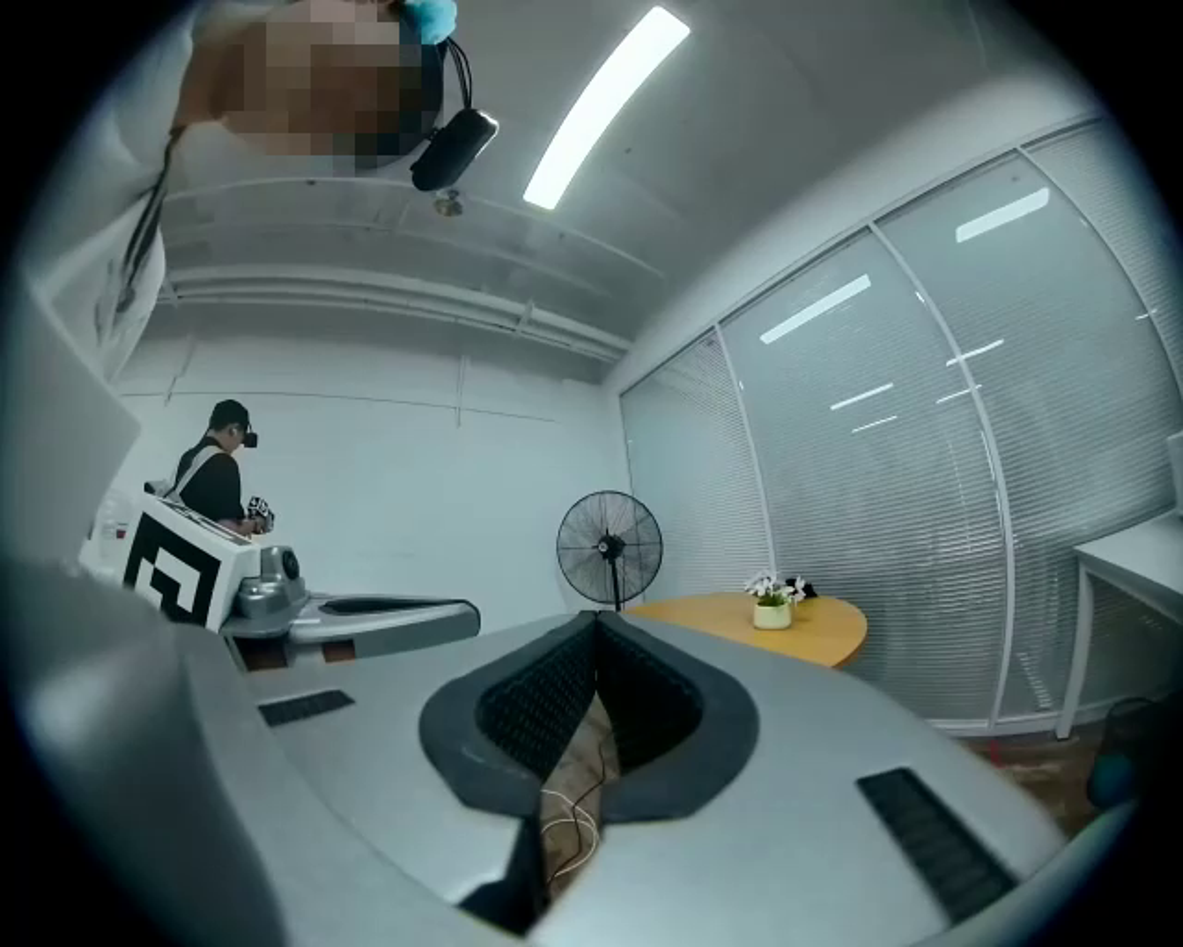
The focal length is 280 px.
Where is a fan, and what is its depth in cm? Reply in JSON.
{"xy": [610, 537], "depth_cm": 194.0}
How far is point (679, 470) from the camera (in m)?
1.924
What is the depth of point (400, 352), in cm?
185.5
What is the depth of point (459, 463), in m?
1.917
